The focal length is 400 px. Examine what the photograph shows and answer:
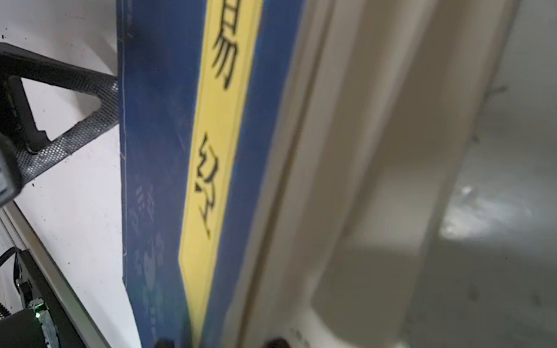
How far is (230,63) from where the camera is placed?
76 mm

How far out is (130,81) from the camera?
147mm

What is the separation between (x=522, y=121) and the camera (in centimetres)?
7.6

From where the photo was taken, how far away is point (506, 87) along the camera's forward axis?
7.5 cm

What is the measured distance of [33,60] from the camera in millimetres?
161

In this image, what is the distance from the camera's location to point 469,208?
8.7 centimetres

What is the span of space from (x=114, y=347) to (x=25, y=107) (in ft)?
0.557

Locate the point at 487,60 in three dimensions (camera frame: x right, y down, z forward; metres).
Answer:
(0.036, -0.019, 0.076)

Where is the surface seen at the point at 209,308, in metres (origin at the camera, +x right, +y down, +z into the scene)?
(-0.016, 0.027, 0.089)

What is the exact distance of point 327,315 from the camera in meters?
0.119

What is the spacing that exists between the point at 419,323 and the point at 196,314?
5.2 centimetres

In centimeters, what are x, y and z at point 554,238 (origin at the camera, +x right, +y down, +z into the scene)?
(4.7, 1.0, 7.9)

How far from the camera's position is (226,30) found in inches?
2.95

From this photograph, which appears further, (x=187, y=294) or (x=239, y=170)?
(x=187, y=294)

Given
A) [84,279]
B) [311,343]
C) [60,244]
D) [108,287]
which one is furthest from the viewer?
[60,244]

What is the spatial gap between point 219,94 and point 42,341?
14.36 inches

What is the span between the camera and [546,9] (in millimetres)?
67

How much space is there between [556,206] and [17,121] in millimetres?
199

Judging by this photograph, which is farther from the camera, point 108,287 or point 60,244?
point 60,244

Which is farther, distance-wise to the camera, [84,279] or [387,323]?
[84,279]

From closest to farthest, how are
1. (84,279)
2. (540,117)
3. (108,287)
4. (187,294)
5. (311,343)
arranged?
(540,117) → (187,294) → (311,343) → (108,287) → (84,279)

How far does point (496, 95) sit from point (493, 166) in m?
0.013

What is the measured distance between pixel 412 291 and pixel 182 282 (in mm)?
55
